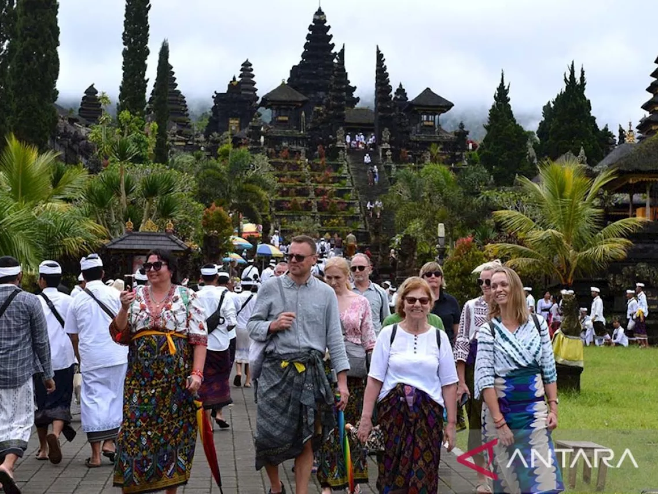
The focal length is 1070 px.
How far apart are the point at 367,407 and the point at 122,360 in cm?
335

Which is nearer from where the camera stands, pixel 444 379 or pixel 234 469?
pixel 444 379

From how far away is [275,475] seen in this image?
7222mm

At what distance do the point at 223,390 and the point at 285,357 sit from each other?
13.4 ft

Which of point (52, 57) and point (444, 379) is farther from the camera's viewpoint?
point (52, 57)

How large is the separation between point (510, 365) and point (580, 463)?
2299mm

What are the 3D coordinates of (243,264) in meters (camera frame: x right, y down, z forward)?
(-2.85, 0.60, 35.71)

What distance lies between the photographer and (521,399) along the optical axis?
20.4 feet

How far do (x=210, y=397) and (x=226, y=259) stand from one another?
21.6 meters

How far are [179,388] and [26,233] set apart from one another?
10.4m

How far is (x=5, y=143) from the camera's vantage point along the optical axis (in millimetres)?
35560

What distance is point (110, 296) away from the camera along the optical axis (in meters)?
9.20

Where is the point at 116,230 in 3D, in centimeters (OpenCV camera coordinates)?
(-579, -46, 2928)

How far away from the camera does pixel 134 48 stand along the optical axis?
5443 cm

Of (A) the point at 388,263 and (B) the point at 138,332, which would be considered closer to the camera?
(B) the point at 138,332

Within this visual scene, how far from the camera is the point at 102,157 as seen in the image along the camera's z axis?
44.5m

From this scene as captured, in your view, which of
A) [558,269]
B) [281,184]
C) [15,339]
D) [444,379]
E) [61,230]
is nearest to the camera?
[444,379]

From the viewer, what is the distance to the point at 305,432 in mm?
7025

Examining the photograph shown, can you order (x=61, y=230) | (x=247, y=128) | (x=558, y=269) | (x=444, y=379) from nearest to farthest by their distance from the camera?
(x=444, y=379), (x=61, y=230), (x=558, y=269), (x=247, y=128)

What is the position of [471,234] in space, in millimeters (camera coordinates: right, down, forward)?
(5340, -476, 39988)

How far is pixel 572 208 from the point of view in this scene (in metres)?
28.9

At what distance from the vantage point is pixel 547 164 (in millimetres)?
38436

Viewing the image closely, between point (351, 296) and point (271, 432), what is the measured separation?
1.53m
